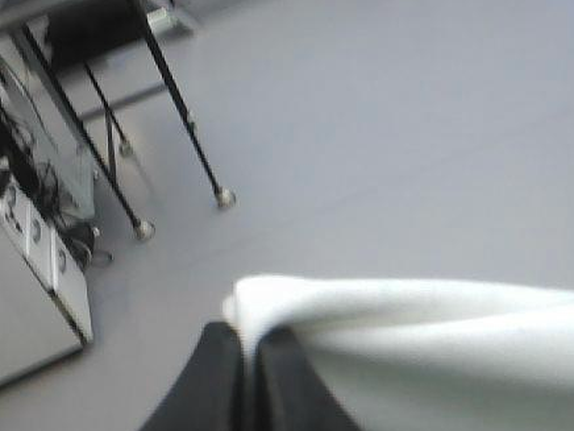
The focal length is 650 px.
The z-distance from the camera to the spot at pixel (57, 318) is 1.91 meters.
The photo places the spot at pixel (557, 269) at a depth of 1.76 meters.
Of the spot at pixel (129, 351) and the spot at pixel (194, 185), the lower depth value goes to the spot at pixel (129, 351).
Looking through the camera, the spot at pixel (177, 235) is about 2.46 meters away.
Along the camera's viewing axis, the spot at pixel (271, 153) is 2.76 meters out.
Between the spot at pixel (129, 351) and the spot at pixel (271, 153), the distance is 1.11 meters.
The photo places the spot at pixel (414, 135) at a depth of 2.52 meters.
